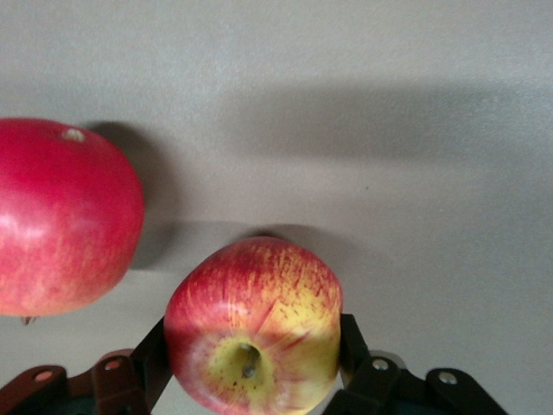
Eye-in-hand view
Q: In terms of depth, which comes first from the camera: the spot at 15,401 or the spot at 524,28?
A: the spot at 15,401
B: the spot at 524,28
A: A
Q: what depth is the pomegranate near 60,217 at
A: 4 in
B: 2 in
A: A
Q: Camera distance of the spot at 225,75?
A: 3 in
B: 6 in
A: B
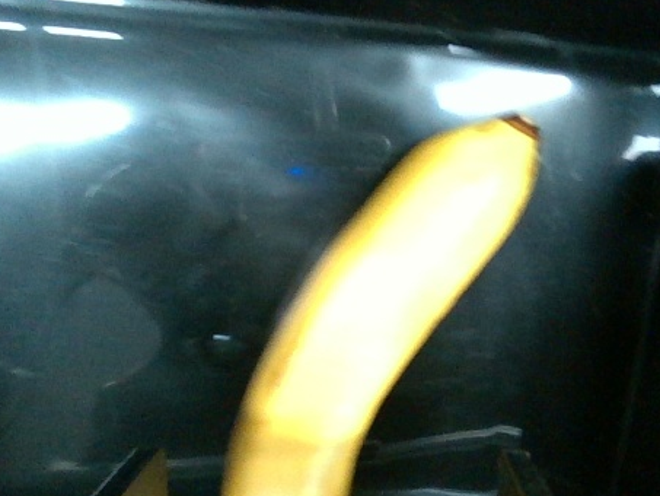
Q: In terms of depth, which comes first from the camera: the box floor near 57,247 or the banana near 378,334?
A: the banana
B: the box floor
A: A
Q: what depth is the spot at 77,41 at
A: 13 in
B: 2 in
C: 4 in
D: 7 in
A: D
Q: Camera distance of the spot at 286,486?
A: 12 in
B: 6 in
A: B
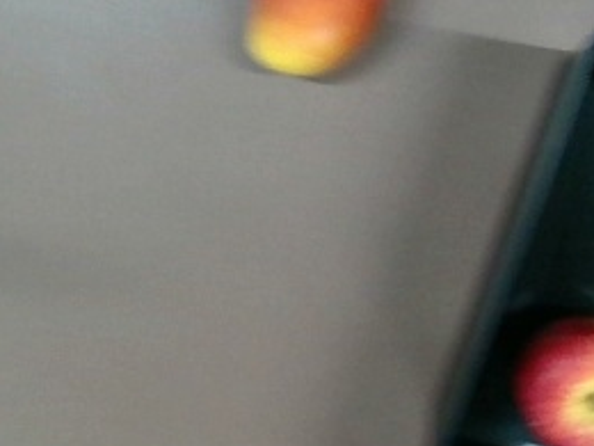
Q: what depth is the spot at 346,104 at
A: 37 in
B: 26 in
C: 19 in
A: C
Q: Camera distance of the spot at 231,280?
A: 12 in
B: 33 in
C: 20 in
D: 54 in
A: C
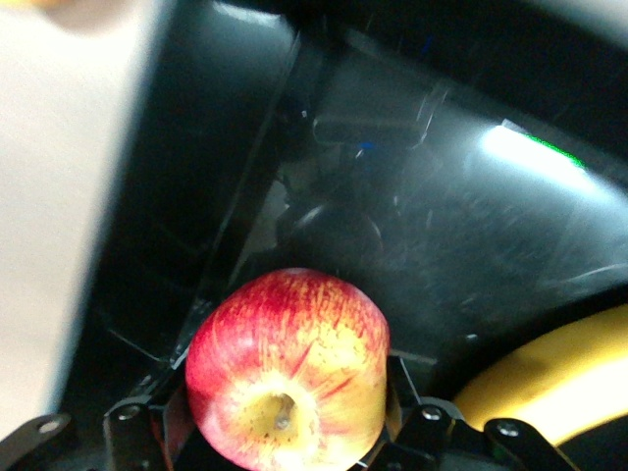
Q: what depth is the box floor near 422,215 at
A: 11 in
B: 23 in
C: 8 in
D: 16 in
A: C
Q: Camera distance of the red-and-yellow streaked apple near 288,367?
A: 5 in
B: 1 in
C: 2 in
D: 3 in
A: A
